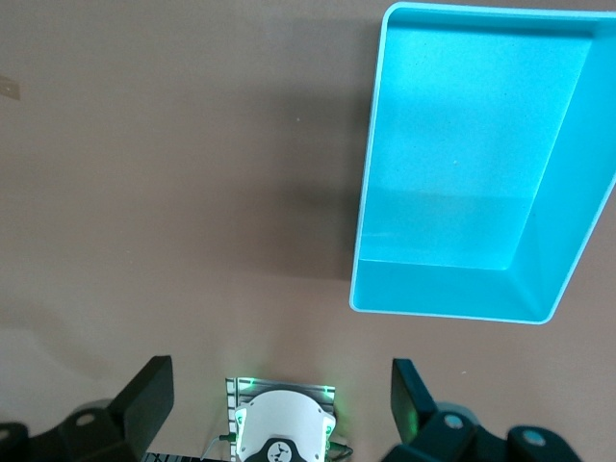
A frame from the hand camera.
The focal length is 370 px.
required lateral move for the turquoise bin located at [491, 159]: right
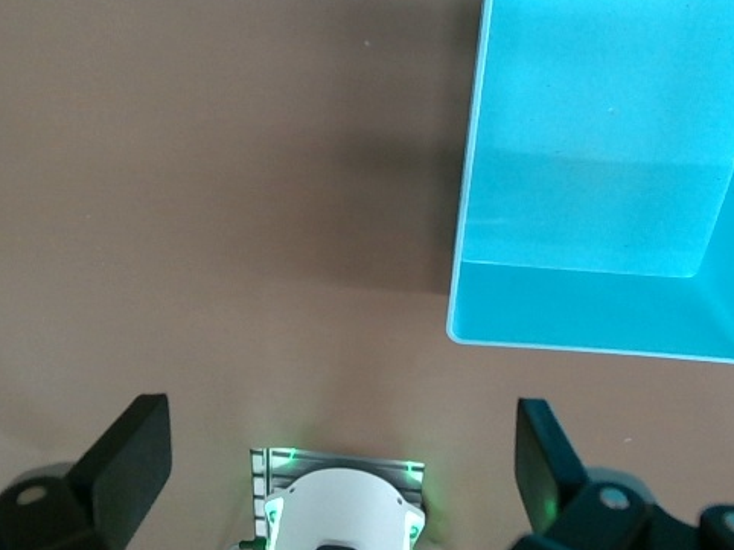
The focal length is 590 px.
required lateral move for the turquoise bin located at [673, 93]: right
